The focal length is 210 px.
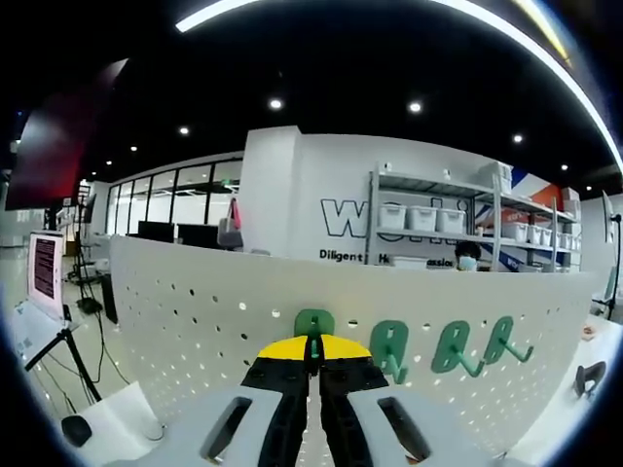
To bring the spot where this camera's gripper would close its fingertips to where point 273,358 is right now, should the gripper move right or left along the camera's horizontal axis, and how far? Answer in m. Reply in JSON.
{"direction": "left", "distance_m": 0.030}

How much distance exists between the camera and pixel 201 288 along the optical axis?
143 millimetres

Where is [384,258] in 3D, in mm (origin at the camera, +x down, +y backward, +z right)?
(217, -2429, 863)

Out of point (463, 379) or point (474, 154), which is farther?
point (474, 154)

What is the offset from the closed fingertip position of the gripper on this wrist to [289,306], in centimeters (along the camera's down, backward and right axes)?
(-1.2, -0.2, -2.8)

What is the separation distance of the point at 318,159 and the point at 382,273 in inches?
106.56

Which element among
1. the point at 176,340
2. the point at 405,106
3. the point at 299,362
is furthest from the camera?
the point at 405,106

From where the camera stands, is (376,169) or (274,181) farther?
(274,181)

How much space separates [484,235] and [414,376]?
2.798 m

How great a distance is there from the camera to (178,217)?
3501 millimetres

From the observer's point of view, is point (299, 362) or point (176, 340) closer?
point (299, 362)

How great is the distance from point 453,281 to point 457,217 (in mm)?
2141

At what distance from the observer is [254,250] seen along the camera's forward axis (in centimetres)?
245.1

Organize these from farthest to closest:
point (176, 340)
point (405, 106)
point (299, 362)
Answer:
point (405, 106), point (176, 340), point (299, 362)

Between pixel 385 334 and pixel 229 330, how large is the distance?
0.115 metres

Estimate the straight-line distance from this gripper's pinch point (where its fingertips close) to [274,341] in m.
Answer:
0.043

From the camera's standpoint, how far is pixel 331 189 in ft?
8.389

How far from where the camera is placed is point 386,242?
95.54 inches

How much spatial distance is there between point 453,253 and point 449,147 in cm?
153.3

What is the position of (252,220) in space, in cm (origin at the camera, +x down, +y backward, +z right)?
(-25.2, -246.3, -77.0)

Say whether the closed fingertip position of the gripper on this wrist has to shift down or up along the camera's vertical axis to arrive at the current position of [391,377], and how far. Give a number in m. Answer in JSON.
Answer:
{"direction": "down", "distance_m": 0.043}

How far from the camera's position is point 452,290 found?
0.110 meters

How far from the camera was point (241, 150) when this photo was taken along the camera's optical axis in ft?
10.462

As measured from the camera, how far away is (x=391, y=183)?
2.129 m

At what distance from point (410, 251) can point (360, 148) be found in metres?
1.489

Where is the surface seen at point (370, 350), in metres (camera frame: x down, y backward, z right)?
(0.074, -0.120, 0.037)

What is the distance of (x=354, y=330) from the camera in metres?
0.122
